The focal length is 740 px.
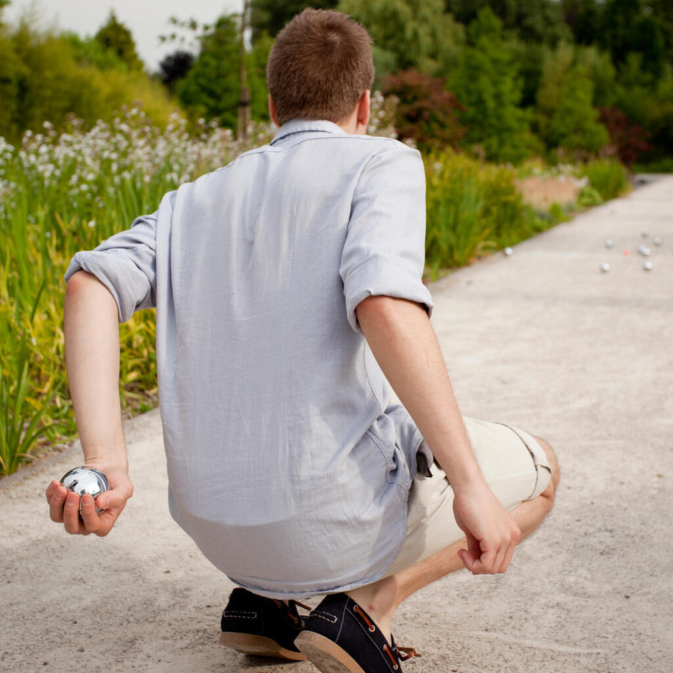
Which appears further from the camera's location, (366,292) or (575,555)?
(575,555)

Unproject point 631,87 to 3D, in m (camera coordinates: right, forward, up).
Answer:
(13.73, 34.47, 11.56)

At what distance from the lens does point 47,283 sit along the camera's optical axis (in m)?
3.99

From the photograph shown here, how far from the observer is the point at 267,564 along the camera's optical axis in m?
1.47

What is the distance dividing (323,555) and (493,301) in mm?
4803

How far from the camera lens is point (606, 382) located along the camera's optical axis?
160 inches

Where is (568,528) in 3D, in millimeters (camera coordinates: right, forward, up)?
(814, 2600, -671)

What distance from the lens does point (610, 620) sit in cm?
205

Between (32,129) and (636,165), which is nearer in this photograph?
(32,129)

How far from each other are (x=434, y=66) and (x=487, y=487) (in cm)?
3152

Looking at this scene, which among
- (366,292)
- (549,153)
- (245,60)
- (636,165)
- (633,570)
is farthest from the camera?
(636,165)

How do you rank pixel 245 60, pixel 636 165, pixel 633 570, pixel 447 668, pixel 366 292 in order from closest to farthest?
pixel 366 292 → pixel 447 668 → pixel 633 570 → pixel 245 60 → pixel 636 165

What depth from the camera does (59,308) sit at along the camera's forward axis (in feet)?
12.9

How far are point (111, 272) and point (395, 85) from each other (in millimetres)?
11862

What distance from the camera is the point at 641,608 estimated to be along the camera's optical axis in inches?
82.8

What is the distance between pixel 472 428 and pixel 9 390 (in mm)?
2368

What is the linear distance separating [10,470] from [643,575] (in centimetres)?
241

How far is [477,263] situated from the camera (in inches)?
305

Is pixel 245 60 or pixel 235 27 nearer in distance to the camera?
pixel 235 27

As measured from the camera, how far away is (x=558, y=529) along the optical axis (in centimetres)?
260

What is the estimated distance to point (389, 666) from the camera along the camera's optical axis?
5.15 feet

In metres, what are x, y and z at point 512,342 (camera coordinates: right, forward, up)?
(1.16, 4.89, -0.04)

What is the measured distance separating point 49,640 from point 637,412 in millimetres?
2809
